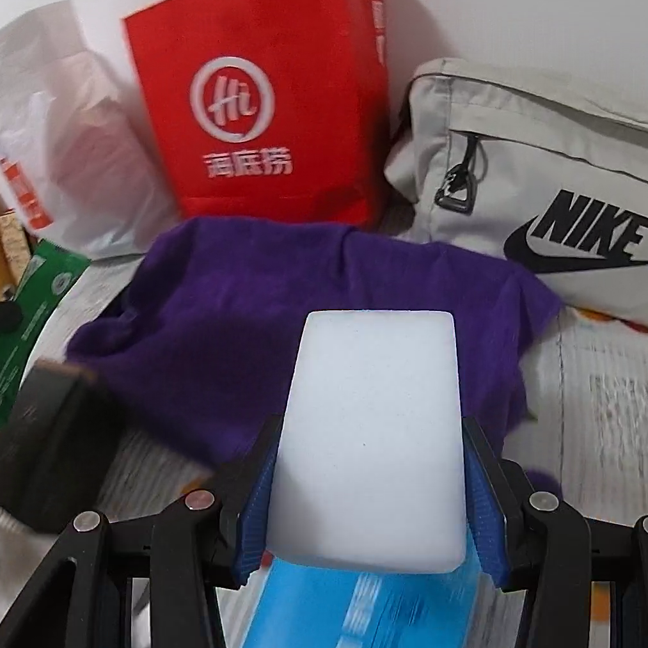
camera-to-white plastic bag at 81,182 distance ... 315 mm
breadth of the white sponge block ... 48 mm
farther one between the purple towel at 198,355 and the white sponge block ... the purple towel
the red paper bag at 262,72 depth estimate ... 272 mm
